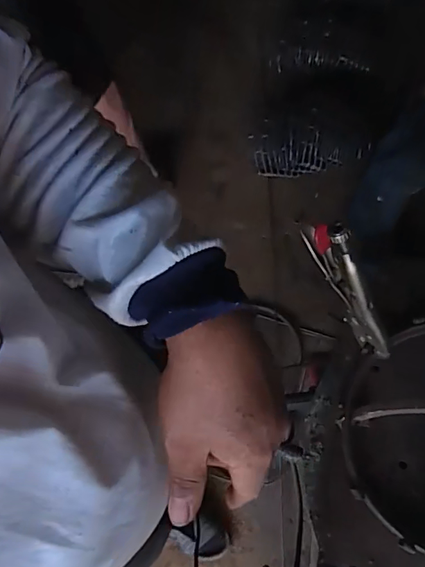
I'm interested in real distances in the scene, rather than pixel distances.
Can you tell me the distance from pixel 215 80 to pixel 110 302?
63.34 inches

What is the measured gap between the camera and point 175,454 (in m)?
0.270

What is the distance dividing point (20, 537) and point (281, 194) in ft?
4.837

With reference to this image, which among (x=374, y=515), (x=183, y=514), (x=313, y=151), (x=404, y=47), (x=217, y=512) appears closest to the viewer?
(x=183, y=514)

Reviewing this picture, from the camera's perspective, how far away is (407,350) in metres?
0.442

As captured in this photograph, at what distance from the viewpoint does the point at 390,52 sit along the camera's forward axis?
6.313ft

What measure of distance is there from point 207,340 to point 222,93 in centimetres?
156.6

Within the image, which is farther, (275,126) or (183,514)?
(275,126)

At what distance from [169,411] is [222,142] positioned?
1.489 meters

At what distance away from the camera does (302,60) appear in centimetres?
178.0

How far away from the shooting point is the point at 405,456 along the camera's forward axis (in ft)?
1.358

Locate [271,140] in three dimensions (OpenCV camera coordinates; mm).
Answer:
(215, -460, 1586)

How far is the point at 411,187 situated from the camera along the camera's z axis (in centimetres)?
111.5

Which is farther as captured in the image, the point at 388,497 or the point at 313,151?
the point at 313,151

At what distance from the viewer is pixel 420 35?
1.799m

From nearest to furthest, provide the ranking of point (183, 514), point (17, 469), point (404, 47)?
point (17, 469) → point (183, 514) → point (404, 47)

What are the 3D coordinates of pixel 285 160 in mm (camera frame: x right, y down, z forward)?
(260, -400, 1584)

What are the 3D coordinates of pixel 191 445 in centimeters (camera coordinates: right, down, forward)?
(-1.0, 9.7, 26.7)

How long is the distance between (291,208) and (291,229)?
71 mm

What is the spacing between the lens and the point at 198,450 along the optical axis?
0.883 ft

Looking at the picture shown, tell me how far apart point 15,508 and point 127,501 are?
0.242 ft

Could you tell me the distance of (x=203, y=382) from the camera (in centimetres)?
25.4

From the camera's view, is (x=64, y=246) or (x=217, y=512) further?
(x=217, y=512)
